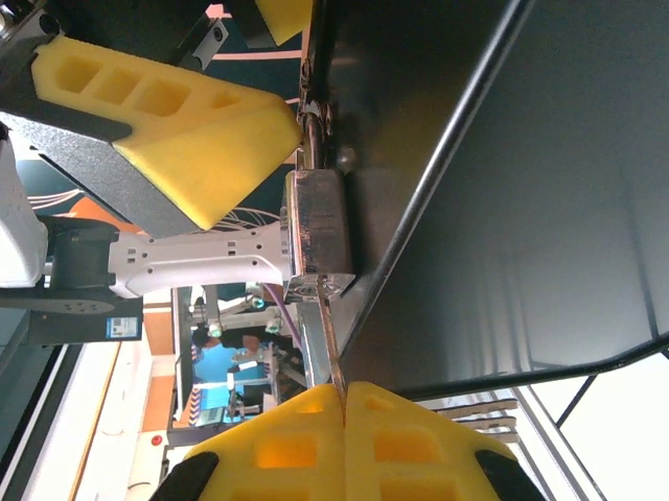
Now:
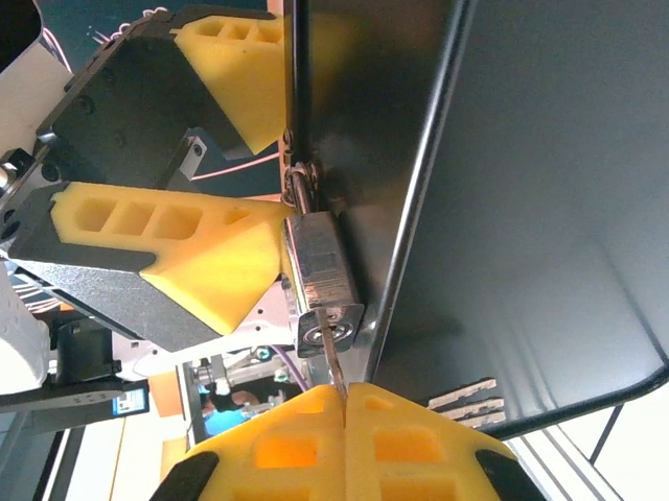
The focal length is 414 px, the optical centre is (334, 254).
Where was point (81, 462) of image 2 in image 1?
[72, 385]
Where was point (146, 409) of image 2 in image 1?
[138, 337]
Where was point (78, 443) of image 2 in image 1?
[71, 366]
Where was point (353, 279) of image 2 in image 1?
moved
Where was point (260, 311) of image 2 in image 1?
[259, 246]
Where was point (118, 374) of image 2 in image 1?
[111, 287]
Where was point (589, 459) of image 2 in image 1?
[555, 423]
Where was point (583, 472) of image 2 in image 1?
[549, 435]
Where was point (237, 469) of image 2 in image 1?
on the gripper
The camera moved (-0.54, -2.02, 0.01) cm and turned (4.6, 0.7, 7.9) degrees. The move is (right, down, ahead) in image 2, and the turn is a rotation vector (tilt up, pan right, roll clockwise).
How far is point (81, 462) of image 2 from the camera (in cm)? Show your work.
Same point in image 1: (72, 385)
Lens distortion: small
Corrected for the turn = (72, 385) rotated by (-4.6, -0.7, -7.9) degrees = (80, 461)
Parallax in x = 80 - 81 = -1 px, too small to triangulate
Depth by eye ≈ 326.7 cm
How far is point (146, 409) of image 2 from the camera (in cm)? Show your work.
Same point in image 1: (138, 337)
Lens distortion: small
Corrected for the turn = (138, 337) rotated by (-4.6, -0.7, -7.9) degrees = (143, 400)
Parallax in y = 400 - 409 = -9 px, too small to triangulate
Depth by eye ≈ 91.8 cm
